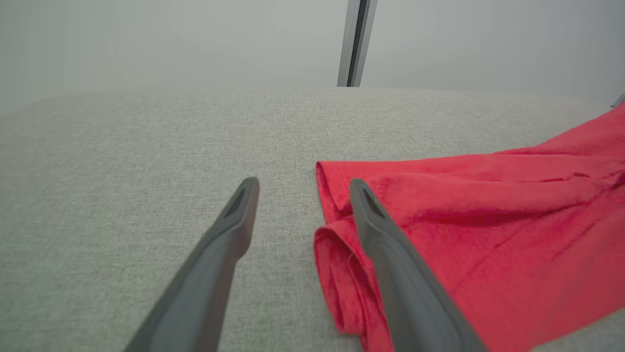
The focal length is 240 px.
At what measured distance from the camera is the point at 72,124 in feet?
0.858

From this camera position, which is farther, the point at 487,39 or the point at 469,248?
the point at 487,39

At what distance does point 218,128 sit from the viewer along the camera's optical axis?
0.254m

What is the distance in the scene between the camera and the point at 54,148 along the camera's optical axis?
22.2 cm

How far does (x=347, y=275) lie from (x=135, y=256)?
126 millimetres

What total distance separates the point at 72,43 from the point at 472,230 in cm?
84.9

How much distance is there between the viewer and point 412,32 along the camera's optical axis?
0.629 meters

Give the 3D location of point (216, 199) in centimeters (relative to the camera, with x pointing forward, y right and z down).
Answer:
(17.7, -7.1, 2.4)

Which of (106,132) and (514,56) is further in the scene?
(514,56)

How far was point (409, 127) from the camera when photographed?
0.886 ft

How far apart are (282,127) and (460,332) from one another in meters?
0.233

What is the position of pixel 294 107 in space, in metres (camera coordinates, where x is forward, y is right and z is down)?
(0.306, -0.023, -0.076)

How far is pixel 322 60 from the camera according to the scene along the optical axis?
64.4 centimetres

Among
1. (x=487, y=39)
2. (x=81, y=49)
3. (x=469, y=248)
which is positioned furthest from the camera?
(x=487, y=39)

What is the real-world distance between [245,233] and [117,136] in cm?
24.5

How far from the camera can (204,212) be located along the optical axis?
16.7cm

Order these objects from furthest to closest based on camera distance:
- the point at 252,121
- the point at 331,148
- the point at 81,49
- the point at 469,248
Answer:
the point at 81,49 > the point at 252,121 > the point at 331,148 > the point at 469,248

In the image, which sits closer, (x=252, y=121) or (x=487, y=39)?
(x=252, y=121)

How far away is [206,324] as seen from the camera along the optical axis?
5.7 cm

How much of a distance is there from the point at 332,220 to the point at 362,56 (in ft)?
2.022

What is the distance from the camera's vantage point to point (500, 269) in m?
0.140

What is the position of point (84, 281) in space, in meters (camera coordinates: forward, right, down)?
(0.128, -0.129, 0.064)

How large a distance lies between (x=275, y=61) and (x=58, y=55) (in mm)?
531
